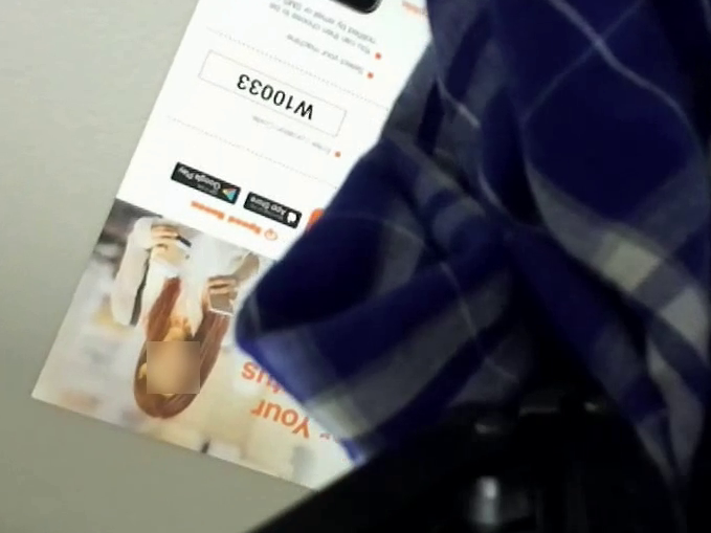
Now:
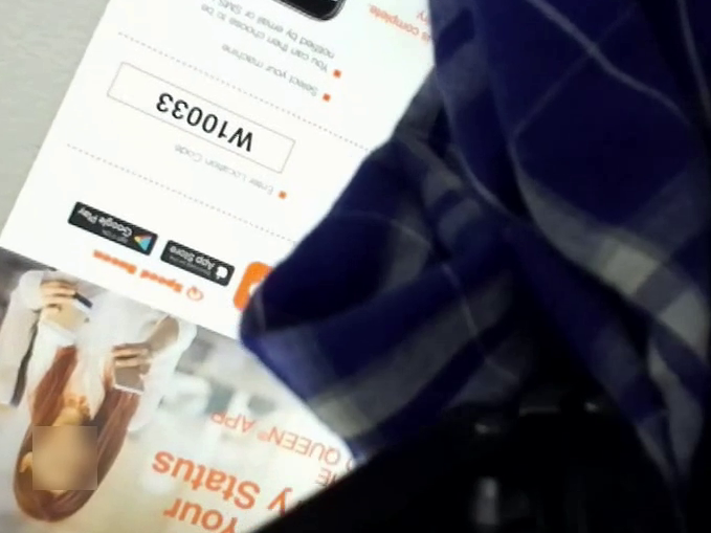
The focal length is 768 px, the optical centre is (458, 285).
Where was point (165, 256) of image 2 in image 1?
[247, 204]
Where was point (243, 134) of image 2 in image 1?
[305, 106]
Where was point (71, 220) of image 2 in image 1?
[173, 177]
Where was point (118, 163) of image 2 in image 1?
[208, 131]
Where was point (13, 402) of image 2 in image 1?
[131, 323]
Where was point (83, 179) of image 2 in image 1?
[182, 144]
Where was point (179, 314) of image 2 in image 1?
[259, 251]
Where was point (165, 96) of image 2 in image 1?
[244, 77]
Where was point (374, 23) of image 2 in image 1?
[406, 15]
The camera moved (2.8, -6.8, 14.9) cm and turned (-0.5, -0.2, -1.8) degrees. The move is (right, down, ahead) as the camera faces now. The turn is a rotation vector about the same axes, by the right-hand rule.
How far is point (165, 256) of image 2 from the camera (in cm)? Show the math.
Match in image 1: (247, 204)
Lens distortion: small
With the camera's turn undone = (247, 204) rotated by (0.5, 0.2, 1.8) degrees = (252, 191)
Parallax in x = 252 − 165 = 87 px
Pixels from centre = 252 − 458 = -206 px
Depth = (focal length × move right − pixels from centre × move ahead) ÷ parallax = (768 × 2.8 − (-206) × 14.9) ÷ 87 = (2150.4 − (-3069.4)) ÷ 87 = 5219.8 ÷ 87 = 60.0 cm
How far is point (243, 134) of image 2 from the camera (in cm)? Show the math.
Match in image 1: (305, 106)
Lens distortion: small
With the camera's turn undone = (305, 106) rotated by (0.5, 0.2, 1.8) degrees = (313, 94)
Parallax in x = 313 − 243 = 70 px
Pixels from centre = 313 − 458 = -145 px
Depth = (focal length × move right − pixels from centre × move ahead) ÷ parallax = (768 × 2.8 − (-145) × 14.9) ÷ 70 = (2150.4 − (-2160.5)) ÷ 70 = 4310.9 ÷ 70 = 61.6 cm
